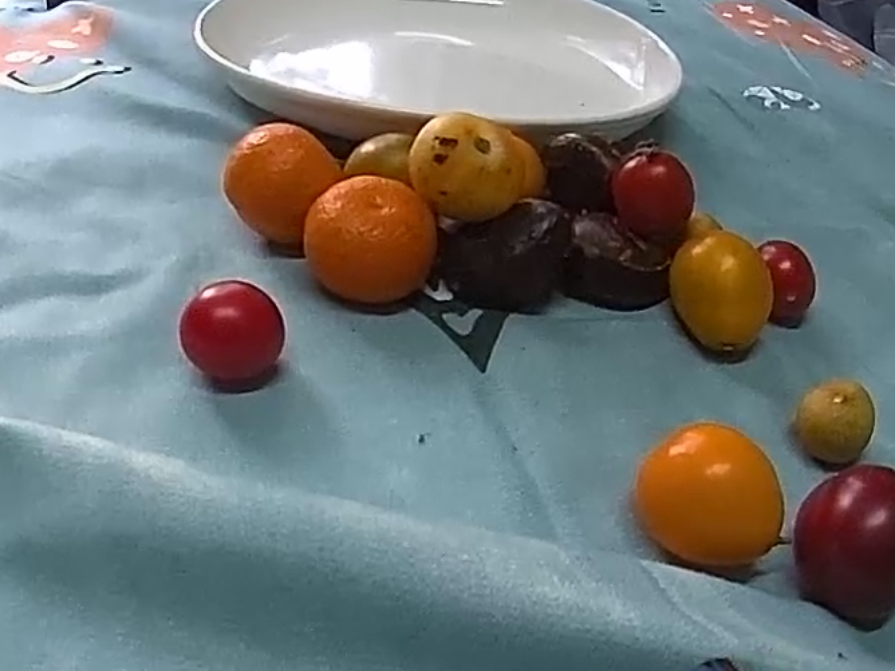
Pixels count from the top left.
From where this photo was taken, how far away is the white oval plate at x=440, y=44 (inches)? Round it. 18 in
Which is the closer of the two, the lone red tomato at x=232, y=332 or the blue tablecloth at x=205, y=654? the blue tablecloth
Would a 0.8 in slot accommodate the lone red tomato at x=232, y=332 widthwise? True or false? false
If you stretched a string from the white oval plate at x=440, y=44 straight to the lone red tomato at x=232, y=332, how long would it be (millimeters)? 305 mm
